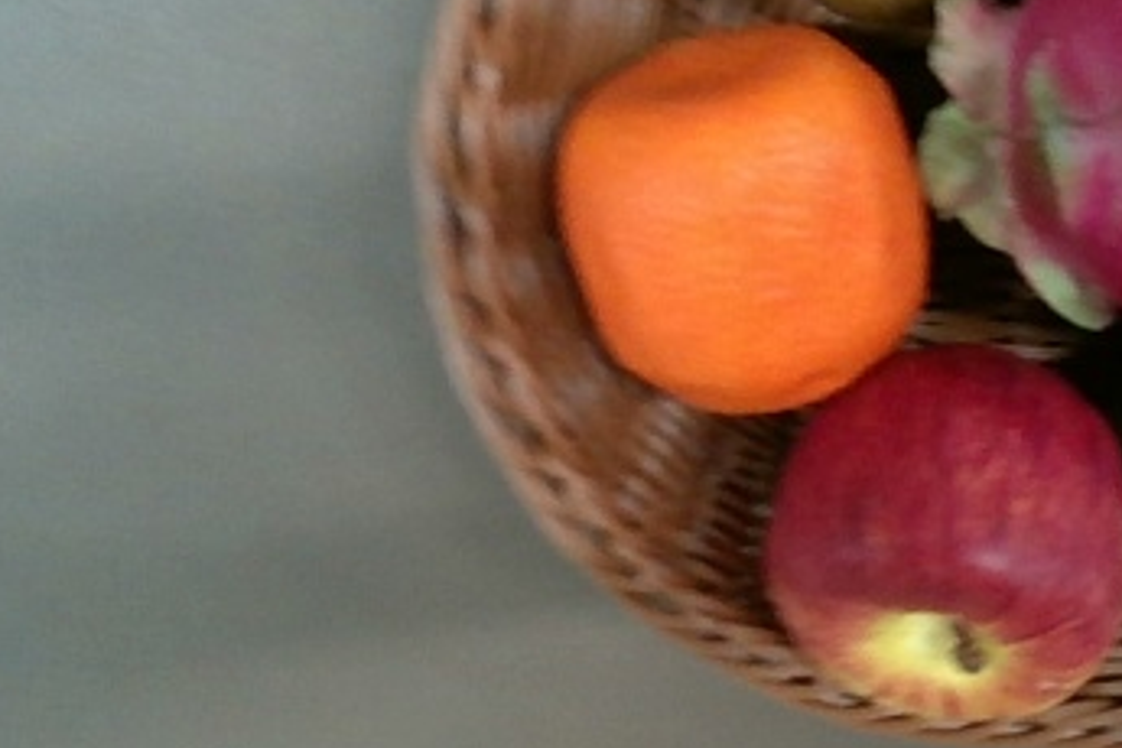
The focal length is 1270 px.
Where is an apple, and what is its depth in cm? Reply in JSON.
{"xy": [951, 531], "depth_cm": 22.1}
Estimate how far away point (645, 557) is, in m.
0.265
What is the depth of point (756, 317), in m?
0.229
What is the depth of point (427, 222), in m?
0.241
